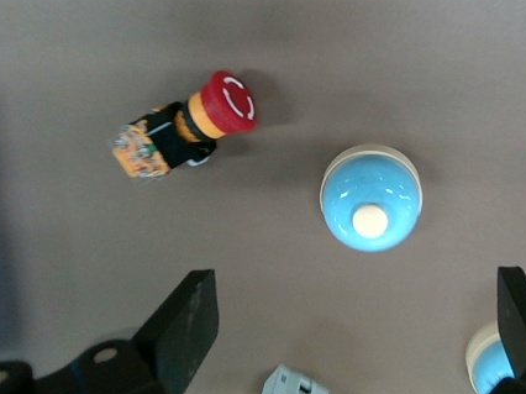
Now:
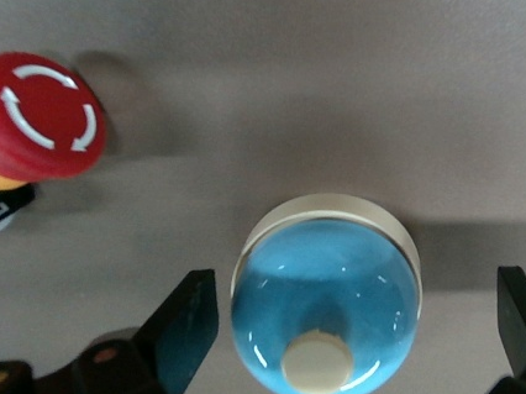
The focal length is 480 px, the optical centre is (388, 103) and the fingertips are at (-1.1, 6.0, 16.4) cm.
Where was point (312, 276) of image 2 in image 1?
[364, 182]
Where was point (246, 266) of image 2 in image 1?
[329, 178]
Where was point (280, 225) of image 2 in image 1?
[347, 159]
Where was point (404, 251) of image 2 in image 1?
[411, 172]
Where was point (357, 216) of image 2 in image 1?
[387, 154]
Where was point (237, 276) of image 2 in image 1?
[324, 184]
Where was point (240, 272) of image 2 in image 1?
[326, 182]
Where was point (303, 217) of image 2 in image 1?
[359, 154]
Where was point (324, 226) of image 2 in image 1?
[370, 158]
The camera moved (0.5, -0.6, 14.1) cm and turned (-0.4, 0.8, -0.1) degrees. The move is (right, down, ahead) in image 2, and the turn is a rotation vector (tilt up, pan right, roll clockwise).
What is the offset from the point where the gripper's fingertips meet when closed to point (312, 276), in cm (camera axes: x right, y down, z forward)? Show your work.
Same point in image 1: (364, 182)
Lens distortion: small
Without the rotation = (364, 182) rotated by (0.4, -0.8, 0.1) degrees = (357, 179)
Parallax in y = 179 - 276 = -97 px
Pixels from centre = 179 - 103 = 76 px
Depth = (focal length * move down - pixels from centre * move ahead) / parallax = (480 * (-0.6) - 76 * 14.1) / (-97) = (-288 - 1071.6) / (-97) = -1359.6 / (-97) = 14.0 cm
Right of the camera = (x - centre x) * depth / focal length = (312 - 388) * 14.0 / 480 = -2.2 cm
Down from the camera = (y - centre y) * depth / focal length = (276 - 103) * 14.0 / 480 = 5.0 cm
Offset = (right, down, depth) - fingertips = (-2.2, 5.0, 14.0) - (-1.1, 6.0, 16.4) = (-1.1, -1.0, -2.4) cm
Between the fingers? maybe
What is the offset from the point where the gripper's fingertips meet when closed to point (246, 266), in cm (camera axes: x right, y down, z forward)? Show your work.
Same point in image 1: (329, 178)
Lens distortion: small
Without the rotation = (329, 178) rotated by (0.4, -0.8, 0.1) degrees = (322, 175)
Parallax in y = 175 - 266 = -91 px
Pixels from centre = 175 - 103 = 72 px
Depth = (focal length * move down - pixels from centre * move ahead) / parallax = (480 * (-0.6) - 72 * 14.1) / (-91) = (-288 - 1015.2) / (-91) = -1303.2 / (-91) = 14.3 cm
Right of the camera = (x - centre x) * depth / focal length = (246 - 388) * 14.3 / 480 = -4.2 cm
Down from the camera = (y - centre y) * depth / focal length = (266 - 103) * 14.3 / 480 = 4.9 cm
Offset = (right, down, depth) - fingertips = (-4.2, 4.9, 14.3) - (-1.1, 6.0, 16.4) = (-3.1, -1.1, -2.1) cm
Between the fingers? maybe
